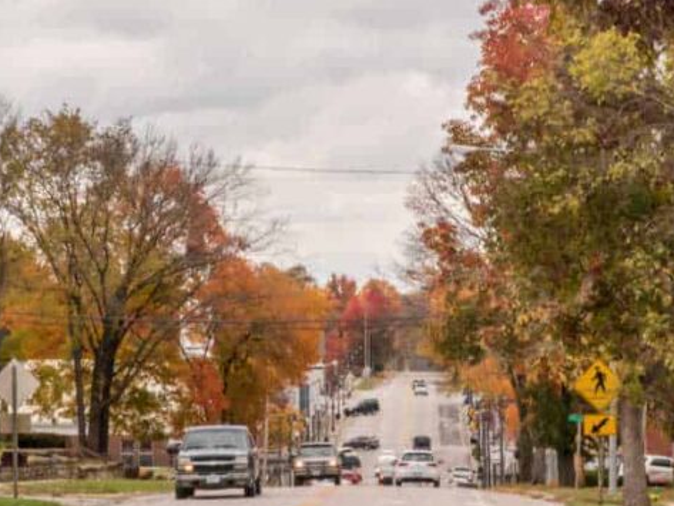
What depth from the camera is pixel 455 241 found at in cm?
6002

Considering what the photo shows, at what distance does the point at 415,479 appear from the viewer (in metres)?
76.3

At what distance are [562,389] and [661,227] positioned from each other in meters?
40.5

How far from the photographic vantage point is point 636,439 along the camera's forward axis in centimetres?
4443

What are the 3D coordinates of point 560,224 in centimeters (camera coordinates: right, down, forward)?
(330, -42, 3000)

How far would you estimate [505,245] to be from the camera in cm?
3207

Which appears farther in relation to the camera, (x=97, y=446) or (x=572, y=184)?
(x=97, y=446)

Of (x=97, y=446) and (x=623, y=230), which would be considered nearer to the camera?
(x=623, y=230)

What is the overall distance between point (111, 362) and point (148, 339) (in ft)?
5.30

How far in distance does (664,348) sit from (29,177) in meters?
48.9

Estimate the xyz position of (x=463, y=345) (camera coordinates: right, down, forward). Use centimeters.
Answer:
(359, 262, 5759)

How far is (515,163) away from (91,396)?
47.9m

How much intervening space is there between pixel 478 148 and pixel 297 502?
429 inches

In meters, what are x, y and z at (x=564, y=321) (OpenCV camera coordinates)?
(3.53, 1.06, 31.48)

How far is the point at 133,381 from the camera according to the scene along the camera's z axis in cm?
7931

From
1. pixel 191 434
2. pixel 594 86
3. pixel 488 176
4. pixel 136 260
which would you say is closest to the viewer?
pixel 594 86

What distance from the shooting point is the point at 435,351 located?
5893 centimetres

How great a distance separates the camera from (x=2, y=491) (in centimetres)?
5107

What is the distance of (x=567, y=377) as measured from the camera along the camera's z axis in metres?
57.1

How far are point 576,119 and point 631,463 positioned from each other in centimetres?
1581

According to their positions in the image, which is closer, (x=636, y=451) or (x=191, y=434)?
(x=636, y=451)

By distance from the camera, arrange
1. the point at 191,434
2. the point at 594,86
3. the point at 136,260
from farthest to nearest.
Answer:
the point at 136,260, the point at 191,434, the point at 594,86

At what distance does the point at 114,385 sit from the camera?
78116mm
